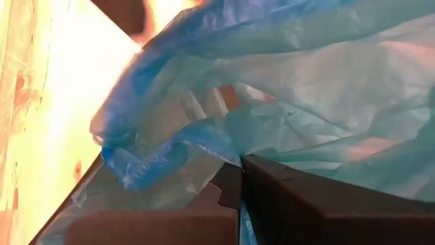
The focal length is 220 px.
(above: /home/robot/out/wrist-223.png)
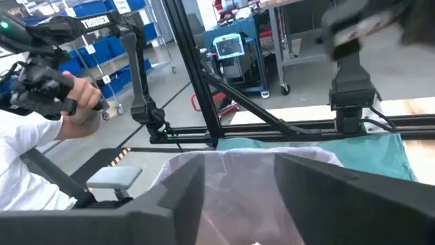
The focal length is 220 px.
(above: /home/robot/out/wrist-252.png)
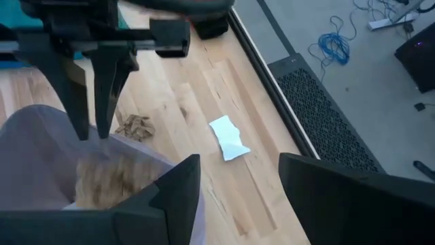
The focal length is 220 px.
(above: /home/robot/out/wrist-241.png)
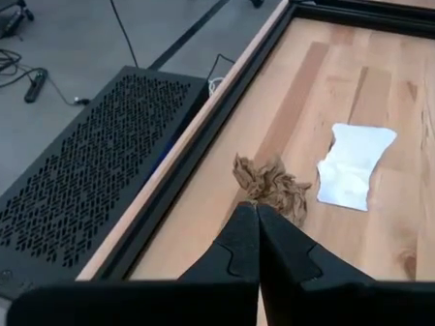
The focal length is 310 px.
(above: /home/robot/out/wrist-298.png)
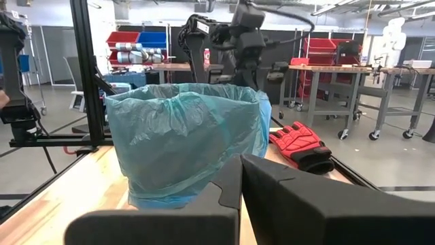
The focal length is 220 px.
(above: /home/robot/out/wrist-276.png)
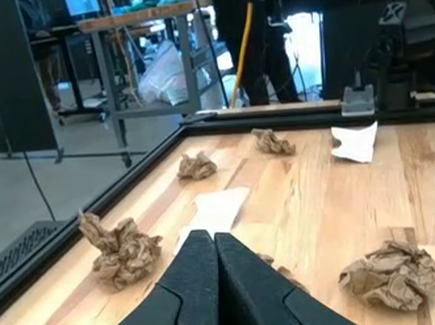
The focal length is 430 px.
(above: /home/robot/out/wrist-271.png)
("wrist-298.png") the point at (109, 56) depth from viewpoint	83.8 inches.
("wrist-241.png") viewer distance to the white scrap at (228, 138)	19.8 inches.
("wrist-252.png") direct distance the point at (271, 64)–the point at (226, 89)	108.2 inches.
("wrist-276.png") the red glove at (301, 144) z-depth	25.1 inches.
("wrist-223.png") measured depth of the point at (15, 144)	12.0 inches.
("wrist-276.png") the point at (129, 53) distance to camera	98.5 inches.
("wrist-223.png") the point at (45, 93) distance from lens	13.1 inches.
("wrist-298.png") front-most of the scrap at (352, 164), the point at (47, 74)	The scrap at (352, 164).
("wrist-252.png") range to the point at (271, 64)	123.2 inches.
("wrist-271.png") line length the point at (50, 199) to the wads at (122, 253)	101.6 inches.
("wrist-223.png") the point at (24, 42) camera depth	13.3 inches.
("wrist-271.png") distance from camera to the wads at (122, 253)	16.3 inches.
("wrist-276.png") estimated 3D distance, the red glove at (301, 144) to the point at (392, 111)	143.2 inches.
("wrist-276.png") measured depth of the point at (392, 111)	131.0 inches.
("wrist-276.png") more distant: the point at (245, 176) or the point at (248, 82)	The point at (248, 82).
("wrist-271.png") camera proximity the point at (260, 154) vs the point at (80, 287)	The point at (80, 287).
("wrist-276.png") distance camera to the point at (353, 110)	132.6 inches.
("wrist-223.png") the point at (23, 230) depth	11.3 inches.
